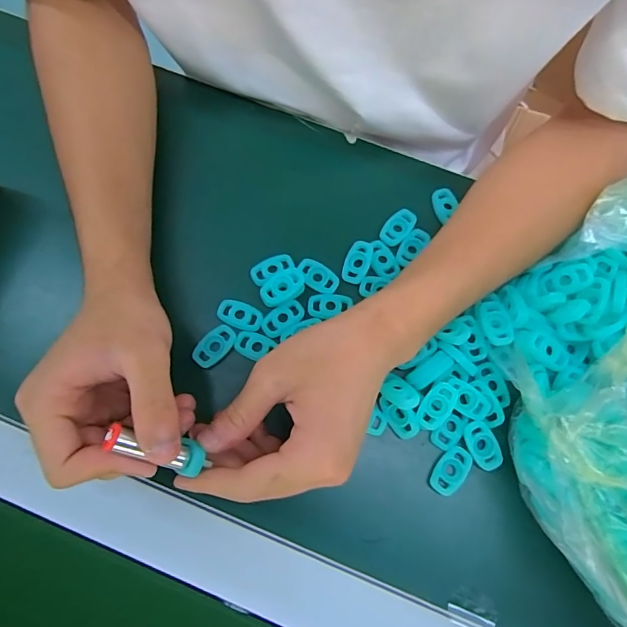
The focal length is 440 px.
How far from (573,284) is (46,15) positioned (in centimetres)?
39.9

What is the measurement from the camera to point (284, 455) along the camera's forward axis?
219 millimetres

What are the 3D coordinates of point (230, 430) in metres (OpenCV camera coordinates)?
(-0.046, 0.065, 0.242)

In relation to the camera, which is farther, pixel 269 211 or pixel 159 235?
pixel 269 211

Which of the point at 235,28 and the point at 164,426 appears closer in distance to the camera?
the point at 164,426

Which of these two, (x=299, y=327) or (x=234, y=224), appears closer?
(x=299, y=327)

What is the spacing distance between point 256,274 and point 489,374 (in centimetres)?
17.9

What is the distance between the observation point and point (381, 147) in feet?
1.181

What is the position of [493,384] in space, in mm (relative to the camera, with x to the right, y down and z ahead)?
(124, 49, 301)

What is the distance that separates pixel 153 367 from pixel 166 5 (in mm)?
253

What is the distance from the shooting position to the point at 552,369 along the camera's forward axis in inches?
11.53

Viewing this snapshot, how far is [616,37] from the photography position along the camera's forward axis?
23.6cm

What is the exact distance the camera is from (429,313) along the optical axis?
261 millimetres

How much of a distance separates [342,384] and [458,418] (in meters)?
0.108

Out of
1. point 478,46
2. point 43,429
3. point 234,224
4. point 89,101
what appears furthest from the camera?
point 234,224

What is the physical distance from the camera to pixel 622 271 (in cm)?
28.6

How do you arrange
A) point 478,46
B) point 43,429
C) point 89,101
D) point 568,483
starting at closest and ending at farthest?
point 43,429
point 568,483
point 478,46
point 89,101

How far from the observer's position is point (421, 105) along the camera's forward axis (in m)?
0.313

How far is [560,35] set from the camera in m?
0.240

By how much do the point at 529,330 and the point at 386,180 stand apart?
0.161m

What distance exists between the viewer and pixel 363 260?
12.66 inches

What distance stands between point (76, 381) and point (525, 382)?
25.7 cm

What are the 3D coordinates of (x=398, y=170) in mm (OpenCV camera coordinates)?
(69, -117, 355)
